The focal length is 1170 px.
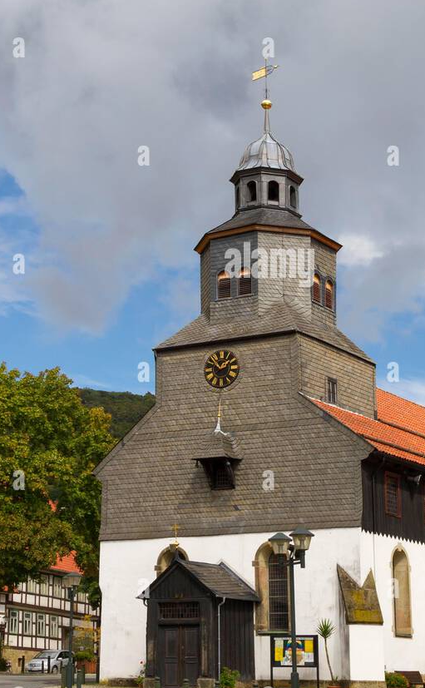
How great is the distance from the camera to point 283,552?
38.3 meters

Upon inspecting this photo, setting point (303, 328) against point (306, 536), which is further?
point (303, 328)

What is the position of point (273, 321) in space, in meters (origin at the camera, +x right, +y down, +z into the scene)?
(2.20, -0.81, 42.50)

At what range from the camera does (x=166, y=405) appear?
4358cm

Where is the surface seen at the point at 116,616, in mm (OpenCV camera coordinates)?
(-3356, 9576, 41908)

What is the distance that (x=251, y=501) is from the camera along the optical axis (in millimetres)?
40347

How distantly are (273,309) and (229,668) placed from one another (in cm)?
1295

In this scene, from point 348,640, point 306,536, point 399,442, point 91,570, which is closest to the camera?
point 306,536

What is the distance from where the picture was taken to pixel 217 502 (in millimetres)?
41065

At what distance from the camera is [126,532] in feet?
140

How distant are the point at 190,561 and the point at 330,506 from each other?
555 centimetres

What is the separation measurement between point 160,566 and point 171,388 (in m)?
6.54

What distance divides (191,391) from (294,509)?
647 centimetres

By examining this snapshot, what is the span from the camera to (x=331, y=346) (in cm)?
4337

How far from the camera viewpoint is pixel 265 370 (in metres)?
41.9

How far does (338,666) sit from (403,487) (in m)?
7.21

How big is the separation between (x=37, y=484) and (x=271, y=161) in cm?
1745

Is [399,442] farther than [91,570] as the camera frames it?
No

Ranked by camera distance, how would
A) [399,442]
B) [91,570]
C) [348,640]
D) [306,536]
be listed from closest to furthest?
[306,536] → [348,640] → [399,442] → [91,570]

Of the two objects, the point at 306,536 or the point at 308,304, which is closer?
the point at 306,536

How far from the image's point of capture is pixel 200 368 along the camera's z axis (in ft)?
142

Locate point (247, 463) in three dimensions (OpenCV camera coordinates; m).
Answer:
(1.22, 4.15, 40.84)

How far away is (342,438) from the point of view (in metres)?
39.1
